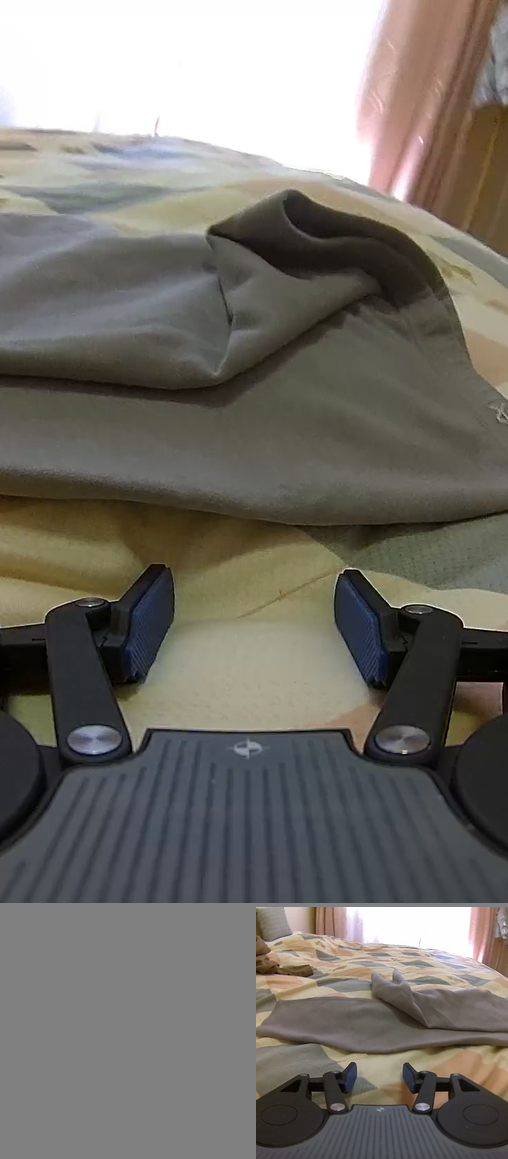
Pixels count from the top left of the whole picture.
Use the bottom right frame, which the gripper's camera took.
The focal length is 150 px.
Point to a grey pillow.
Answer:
[272,922]

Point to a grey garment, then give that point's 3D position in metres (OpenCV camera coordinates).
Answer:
[348,1025], at (-0.053, -0.012, 0.224)

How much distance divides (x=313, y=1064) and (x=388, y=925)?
1.94m

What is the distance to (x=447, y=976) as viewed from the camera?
50.7cm

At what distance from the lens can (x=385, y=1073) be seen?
0.16 metres

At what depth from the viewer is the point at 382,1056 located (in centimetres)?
18.8

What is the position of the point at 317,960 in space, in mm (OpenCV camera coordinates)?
(-324, -367, 611)

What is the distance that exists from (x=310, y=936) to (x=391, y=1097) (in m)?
0.97

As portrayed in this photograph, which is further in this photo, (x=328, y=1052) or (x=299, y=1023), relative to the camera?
(x=299, y=1023)

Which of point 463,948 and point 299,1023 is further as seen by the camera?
point 463,948

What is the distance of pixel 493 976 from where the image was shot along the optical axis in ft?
1.83

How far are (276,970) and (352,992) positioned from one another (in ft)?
1.01

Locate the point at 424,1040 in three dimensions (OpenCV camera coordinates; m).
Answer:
(0.061, 0.011, 0.204)

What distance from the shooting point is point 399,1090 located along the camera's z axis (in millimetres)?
149

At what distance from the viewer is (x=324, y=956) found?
66.1 cm

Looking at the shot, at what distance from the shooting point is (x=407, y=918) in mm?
1399

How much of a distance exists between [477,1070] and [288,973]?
0.59 meters

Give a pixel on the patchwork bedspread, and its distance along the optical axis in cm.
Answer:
[336,963], 57.7 cm

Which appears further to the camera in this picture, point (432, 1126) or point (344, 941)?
point (344, 941)

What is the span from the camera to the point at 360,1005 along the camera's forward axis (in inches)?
10.00
